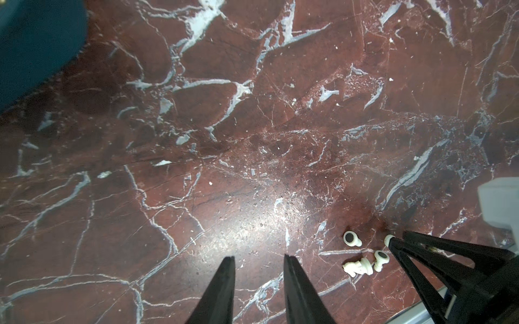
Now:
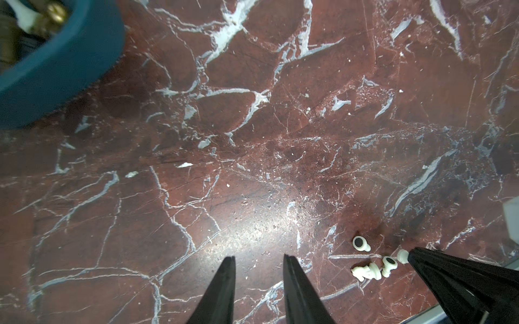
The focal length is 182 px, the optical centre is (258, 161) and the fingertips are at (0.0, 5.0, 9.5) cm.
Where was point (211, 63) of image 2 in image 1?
[187, 52]
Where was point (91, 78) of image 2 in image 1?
[51, 69]
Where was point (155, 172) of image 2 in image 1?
[130, 171]
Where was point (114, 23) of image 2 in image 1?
[74, 7]
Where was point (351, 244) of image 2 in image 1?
[342, 240]
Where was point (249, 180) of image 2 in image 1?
[233, 177]
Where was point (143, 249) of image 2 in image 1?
[121, 254]
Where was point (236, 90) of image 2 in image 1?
[216, 80]
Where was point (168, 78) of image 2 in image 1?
[140, 69]
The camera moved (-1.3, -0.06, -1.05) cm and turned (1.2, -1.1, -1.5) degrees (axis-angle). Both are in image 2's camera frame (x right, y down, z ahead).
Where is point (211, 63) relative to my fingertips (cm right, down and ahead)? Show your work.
Same point in image 1: (187, 52)
Lens distortion: small
Without the rotation = (187, 52) rotated by (-1.2, 1.1, 1.5) degrees = (195, 56)
Disparity in x = 195 - 211 = -16 px
Pixels from centre = 195 - 258 = -63 px
Depth = (focal length · move right - pixels from centre · move ahead) / disparity = (182 · (-1.3) - (-63) · (-1.05)) / (-16) = (-236.6 - 66.15) / (-16) = -302.75 / (-16) = 18.9 cm
Right of the camera ≈ -5.0 cm
Down from the camera ≈ -9.5 cm
From the fingertips = (right, down, depth) - fingertips = (-5.0, -9.5, 18.9) - (0.0, 5.0, 9.5) = (-5.0, -14.5, 9.4) cm
Is that point where the fingertips would close? no
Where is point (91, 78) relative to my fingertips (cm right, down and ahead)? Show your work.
Same point in image 1: (51, 69)
Lens distortion: small
Without the rotation = (51, 69) rotated by (-1.2, 1.1, 1.5) degrees = (63, 70)
Disparity in x = 63 - 91 = -28 px
Pixels from centre = 63 - 258 = -195 px
Depth = (focal length · move right - pixels from centre · move ahead) / disparity = (182 · (-1.3) - (-195) · (-1.05)) / (-28) = (-236.6 - 204.75) / (-28) = -441.35 / (-28) = 15.8 cm
Right of the camera ≈ -14.6 cm
Down from the camera ≈ -6.8 cm
From the fingertips = (right, down, depth) - fingertips = (-14.6, -6.8, 15.8) - (0.0, 5.0, 9.5) = (-14.6, -11.8, 6.3) cm
Is that point where the fingertips would close? no
